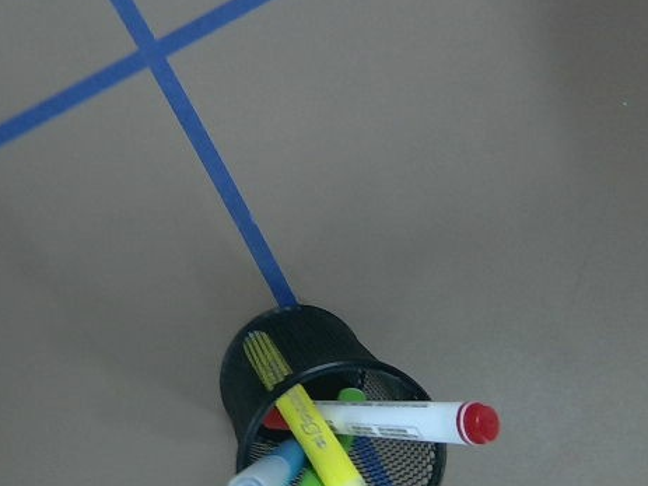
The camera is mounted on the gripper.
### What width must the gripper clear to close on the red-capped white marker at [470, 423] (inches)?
0.5 inches

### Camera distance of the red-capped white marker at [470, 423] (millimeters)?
222 millimeters

